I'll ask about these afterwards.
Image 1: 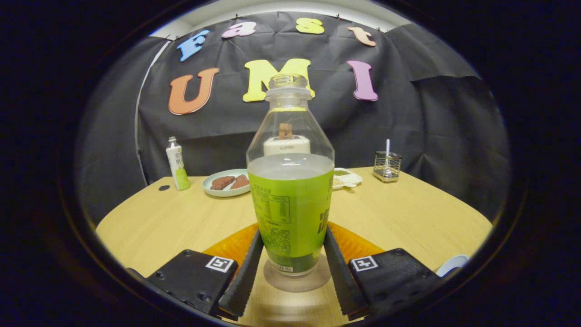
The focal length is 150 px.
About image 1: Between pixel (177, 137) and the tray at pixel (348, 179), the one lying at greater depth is pixel (177, 137).
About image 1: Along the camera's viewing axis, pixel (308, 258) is 0.11 m out.
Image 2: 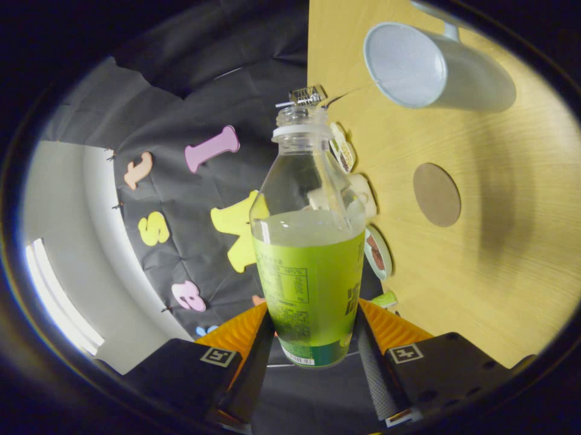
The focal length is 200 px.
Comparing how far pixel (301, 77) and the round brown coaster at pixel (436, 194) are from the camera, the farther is pixel (301, 77).
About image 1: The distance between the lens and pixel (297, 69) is 0.56 m.
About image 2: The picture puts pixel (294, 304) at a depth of 0.09 m.
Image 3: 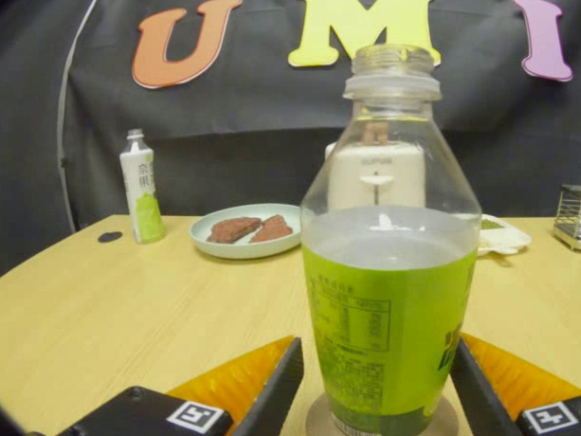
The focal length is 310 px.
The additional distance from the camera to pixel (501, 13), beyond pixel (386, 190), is 0.33 m.
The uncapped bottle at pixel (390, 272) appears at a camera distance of 0.08 m.
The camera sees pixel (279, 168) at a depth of 0.63 m.
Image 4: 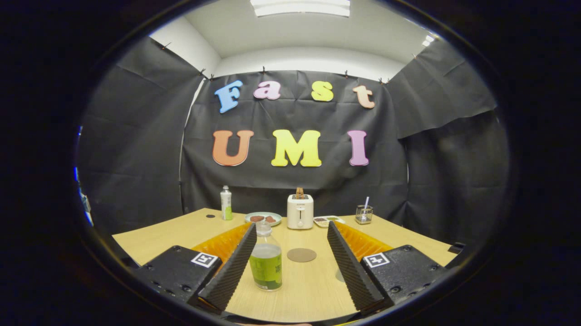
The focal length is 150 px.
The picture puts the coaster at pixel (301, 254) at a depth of 0.36 m.
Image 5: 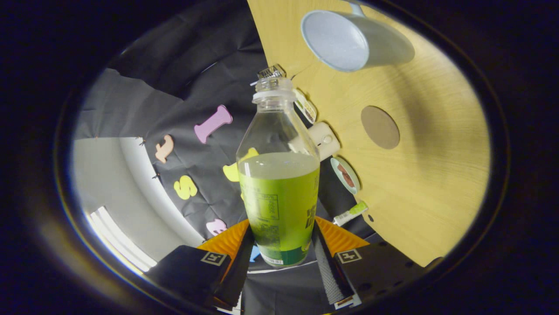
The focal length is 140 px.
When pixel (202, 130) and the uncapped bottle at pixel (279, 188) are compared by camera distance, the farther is pixel (202, 130).
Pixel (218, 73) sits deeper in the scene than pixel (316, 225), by 0.55 m.
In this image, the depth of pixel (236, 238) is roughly 0.10 m.
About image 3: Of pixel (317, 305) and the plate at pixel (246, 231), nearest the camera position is pixel (317, 305).
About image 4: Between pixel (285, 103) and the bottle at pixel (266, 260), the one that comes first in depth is the bottle at pixel (266, 260).
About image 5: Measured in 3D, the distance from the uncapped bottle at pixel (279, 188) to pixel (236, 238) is 0.07 m.
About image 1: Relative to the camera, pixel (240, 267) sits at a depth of 0.07 m.
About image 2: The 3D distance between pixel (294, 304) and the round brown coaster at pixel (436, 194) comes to 0.29 m.
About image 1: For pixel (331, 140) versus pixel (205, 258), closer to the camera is pixel (205, 258).
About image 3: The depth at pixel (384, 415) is 0.10 m.
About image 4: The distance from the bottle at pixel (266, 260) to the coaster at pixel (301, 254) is 0.24 m.
